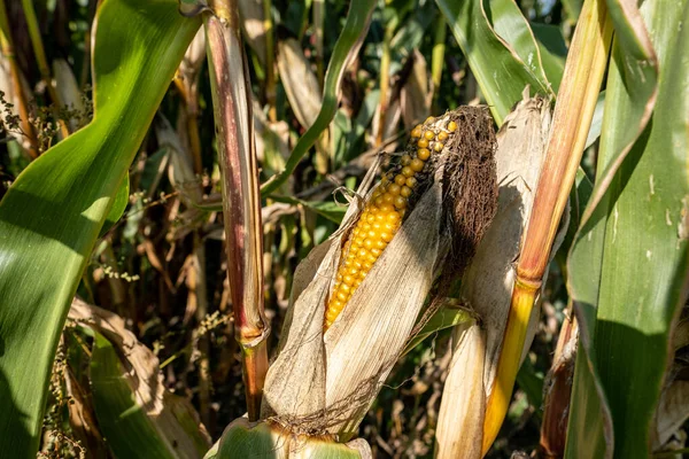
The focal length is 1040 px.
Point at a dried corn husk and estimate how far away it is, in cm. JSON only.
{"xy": [377, 305], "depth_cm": 59.6}
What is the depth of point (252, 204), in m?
0.562
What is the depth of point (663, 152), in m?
0.507
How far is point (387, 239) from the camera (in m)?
0.600
